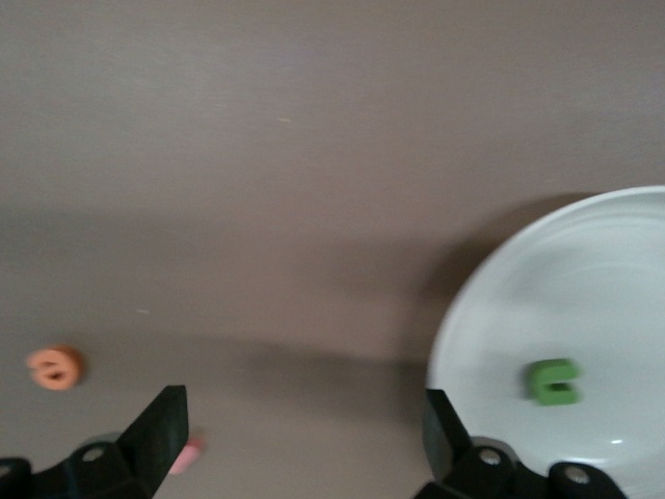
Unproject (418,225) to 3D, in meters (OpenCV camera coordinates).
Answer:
(0.043, -0.014, 0.211)

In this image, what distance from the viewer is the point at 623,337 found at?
0.210m

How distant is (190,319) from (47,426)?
121 millimetres

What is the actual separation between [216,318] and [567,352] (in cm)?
19.3

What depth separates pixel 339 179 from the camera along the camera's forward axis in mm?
209

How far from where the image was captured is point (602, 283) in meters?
0.205

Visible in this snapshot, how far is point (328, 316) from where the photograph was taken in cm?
22.3

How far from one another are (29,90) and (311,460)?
0.259m

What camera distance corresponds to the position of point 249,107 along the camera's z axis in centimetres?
20.5

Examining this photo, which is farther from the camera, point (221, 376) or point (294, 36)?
point (221, 376)

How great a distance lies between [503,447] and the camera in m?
0.108

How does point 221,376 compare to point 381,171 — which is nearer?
point 381,171

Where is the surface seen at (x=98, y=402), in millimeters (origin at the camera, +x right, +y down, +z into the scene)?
(-144, 92, 242)

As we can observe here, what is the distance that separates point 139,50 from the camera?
0.667 ft

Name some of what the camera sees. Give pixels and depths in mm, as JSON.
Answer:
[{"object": "beige plate", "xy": [622, 261], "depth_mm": 202}]

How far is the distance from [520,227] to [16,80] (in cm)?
27.5

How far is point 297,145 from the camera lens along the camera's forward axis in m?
0.207
